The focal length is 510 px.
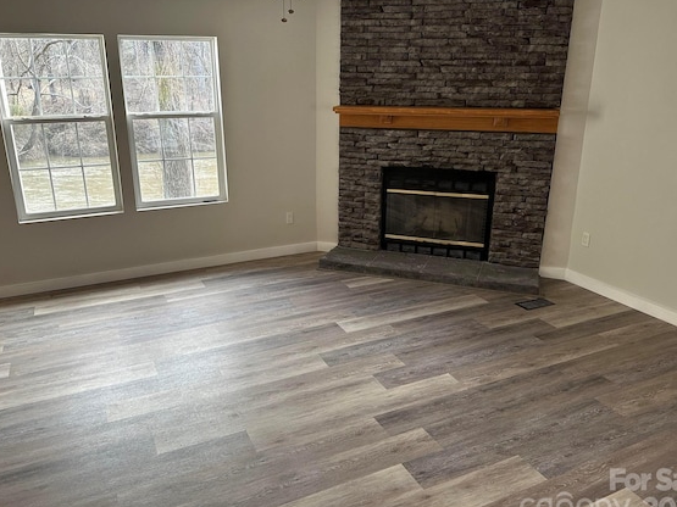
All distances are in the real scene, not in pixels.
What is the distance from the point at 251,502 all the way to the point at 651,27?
3.83 meters

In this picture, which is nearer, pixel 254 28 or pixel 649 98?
pixel 649 98

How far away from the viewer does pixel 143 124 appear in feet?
13.9

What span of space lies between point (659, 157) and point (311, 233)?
9.83 feet

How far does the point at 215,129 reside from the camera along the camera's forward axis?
4471mm

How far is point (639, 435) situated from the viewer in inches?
95.6

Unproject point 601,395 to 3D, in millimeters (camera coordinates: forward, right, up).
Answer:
(2741, 1419, -765)

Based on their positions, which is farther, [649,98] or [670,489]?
[649,98]

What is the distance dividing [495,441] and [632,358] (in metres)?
1.30

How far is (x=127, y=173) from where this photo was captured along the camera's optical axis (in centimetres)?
422

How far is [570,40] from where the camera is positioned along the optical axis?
3922 mm

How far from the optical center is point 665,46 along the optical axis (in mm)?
3380

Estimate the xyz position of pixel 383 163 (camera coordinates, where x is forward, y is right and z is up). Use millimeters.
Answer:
(4630, 411, 816)

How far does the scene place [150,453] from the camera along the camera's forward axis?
2.34 m

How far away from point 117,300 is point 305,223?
1863 mm

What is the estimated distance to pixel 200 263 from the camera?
4687mm

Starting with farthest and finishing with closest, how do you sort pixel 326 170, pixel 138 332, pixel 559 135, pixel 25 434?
pixel 326 170, pixel 559 135, pixel 138 332, pixel 25 434

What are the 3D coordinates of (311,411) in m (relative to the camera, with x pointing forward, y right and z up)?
(2.63, -0.14, -0.81)

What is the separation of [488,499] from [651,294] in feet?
7.99

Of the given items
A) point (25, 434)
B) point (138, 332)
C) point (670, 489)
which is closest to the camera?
point (670, 489)

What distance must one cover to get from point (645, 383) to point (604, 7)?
271 centimetres

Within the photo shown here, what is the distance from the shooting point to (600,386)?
2818 millimetres

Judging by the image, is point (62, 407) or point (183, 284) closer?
point (62, 407)
